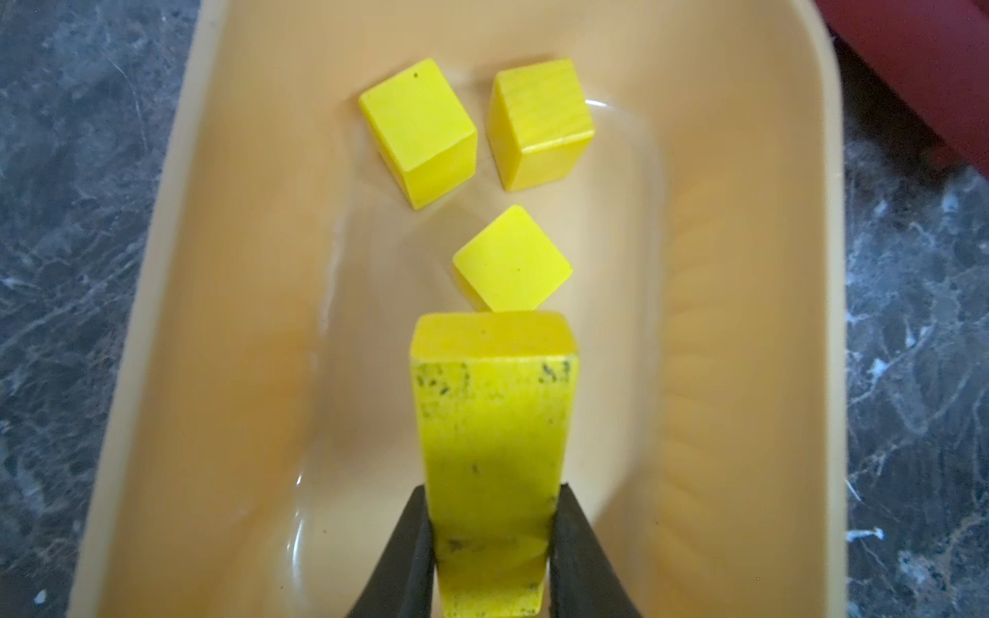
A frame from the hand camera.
Should a helper move the yellow building block at pixel (424,130) left or right, as seen here, to put it in line with the gripper? Right
Should the yellow cube at pixel (541,127) be moved right in order to line up with the stationary gripper? No
Would the fingertips overshoot the level of the yellow cube at pixel (541,127) were the gripper moved 7 inches forward along its axis? Yes
